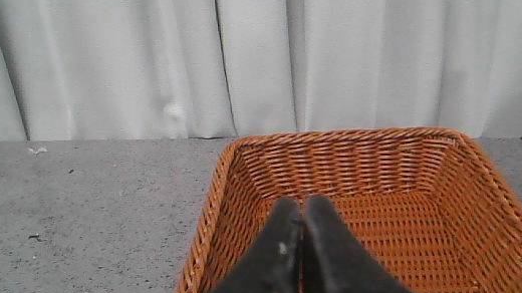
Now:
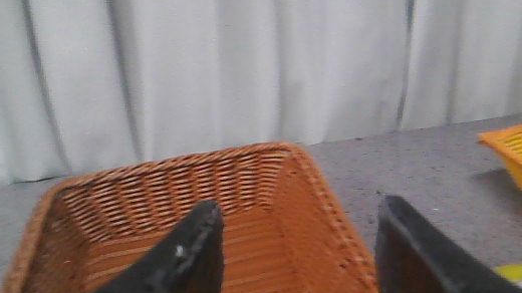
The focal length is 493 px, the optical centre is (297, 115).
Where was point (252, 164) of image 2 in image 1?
[414, 147]
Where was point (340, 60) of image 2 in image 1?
[515, 52]
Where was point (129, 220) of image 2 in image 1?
[295, 183]
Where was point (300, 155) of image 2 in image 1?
[469, 144]
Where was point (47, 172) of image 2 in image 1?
[218, 131]
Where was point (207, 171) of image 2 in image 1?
[369, 147]
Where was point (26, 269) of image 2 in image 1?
[218, 209]
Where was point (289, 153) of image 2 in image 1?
[456, 140]
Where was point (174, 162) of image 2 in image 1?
[338, 134]
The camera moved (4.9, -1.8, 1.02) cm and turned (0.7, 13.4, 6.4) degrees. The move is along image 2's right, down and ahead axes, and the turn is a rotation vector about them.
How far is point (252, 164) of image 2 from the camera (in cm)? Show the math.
Same point in image 1: (414, 147)
Lens distortion: small
Corrected for the turn = (414, 147) rotated by (-0.7, -13.4, -6.4) degrees = (300, 146)
Shift in x = 300 - 252 = 48 px
Pixels from centre = 300 - 297 = 3 px
Depth = (focal length * move right - pixels from centre * move ahead) / shift = (493 * 4.9 - 3 * 1.02) / 48 = (2415.7 - 3.06) / 48 = 2412.64 / 48 = 50.3 cm
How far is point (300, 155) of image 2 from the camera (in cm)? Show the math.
Same point in image 1: (469, 144)
Lens distortion: small
Corrected for the turn = (469, 144) rotated by (-0.7, -13.4, -6.4) degrees = (350, 136)
Shift in x = 350 - 300 = 50 px
Pixels from centre = 350 - 297 = 53 px
Depth = (focal length * move right - pixels from centre * move ahead) / shift = (493 * 4.9 - 53 * 1.02) / 50 = (2415.7 - 54.06) / 50 = 2361.64 / 50 = 47.2 cm
